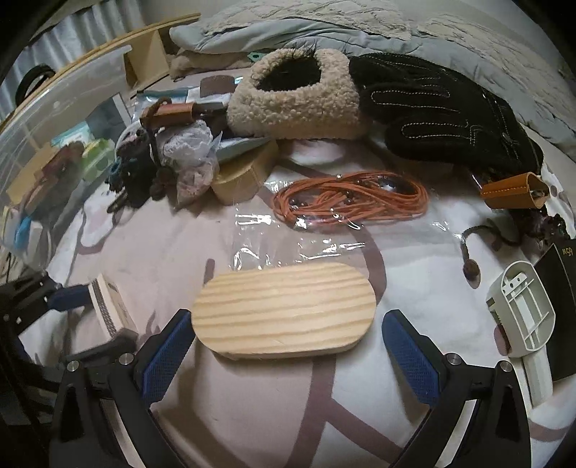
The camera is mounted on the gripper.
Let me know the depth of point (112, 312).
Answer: about 11 centimetres
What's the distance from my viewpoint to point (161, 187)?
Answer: about 19 centimetres
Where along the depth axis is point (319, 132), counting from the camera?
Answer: about 15 centimetres
